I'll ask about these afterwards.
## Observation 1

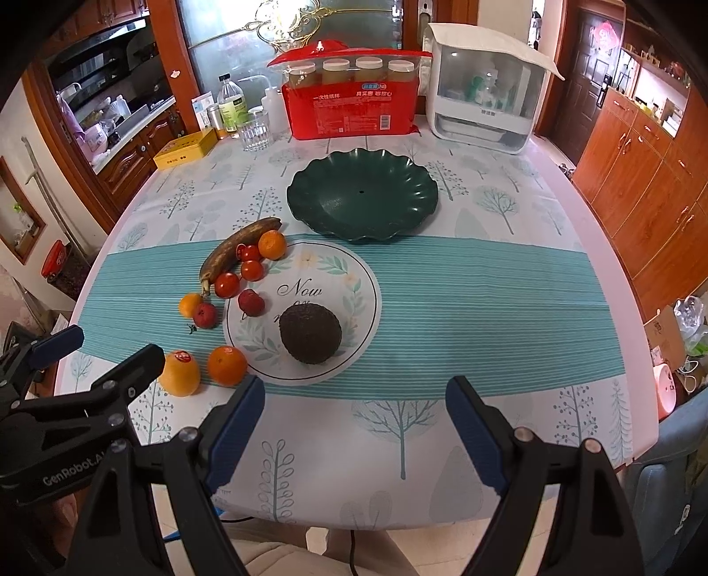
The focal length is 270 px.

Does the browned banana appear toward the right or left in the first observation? left
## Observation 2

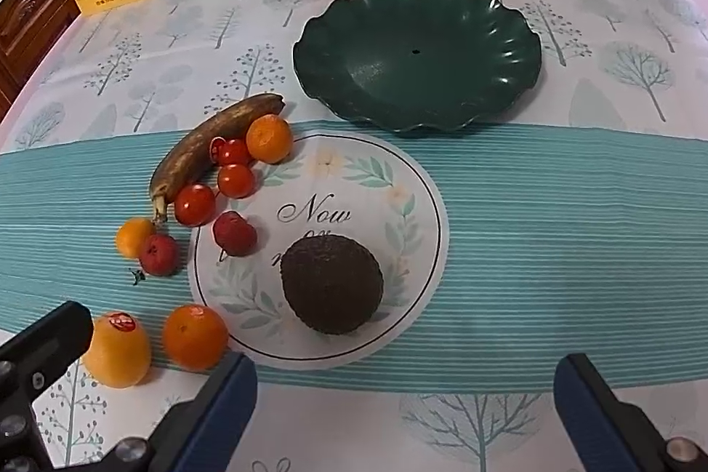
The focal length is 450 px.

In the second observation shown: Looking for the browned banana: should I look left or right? left
